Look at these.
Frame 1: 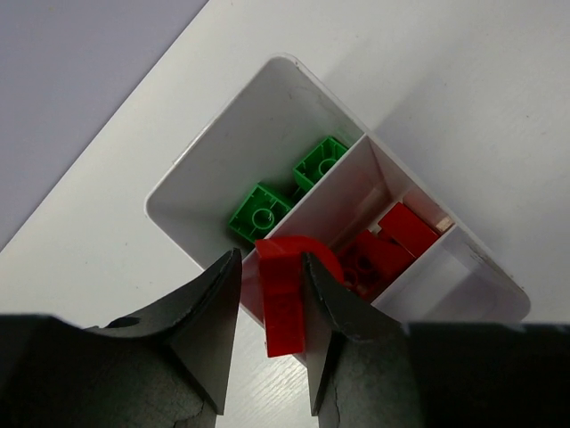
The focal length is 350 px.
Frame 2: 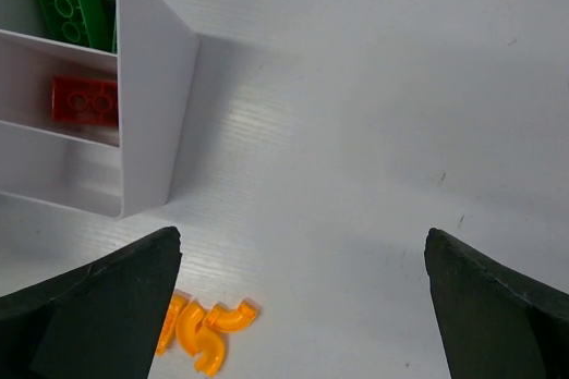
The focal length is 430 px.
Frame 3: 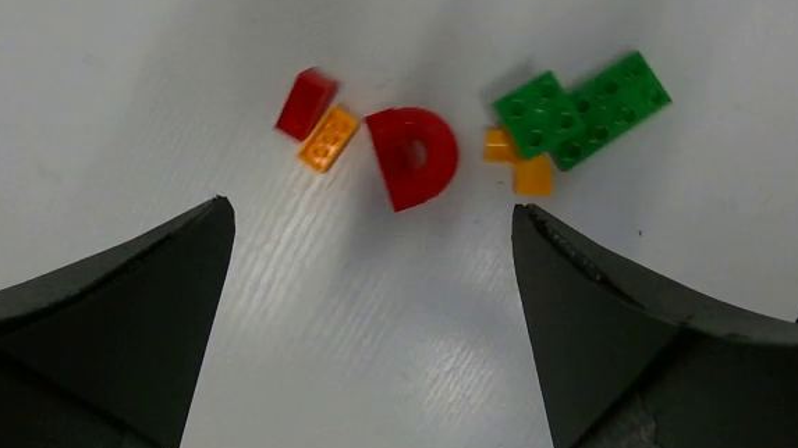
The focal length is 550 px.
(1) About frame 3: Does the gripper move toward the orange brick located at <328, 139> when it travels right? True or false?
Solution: false
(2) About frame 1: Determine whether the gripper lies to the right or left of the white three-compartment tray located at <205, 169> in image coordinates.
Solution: right
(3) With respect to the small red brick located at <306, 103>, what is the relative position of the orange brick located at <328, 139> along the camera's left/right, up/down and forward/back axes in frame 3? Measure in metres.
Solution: 0.010 m right, 0.018 m down and 0.004 m forward
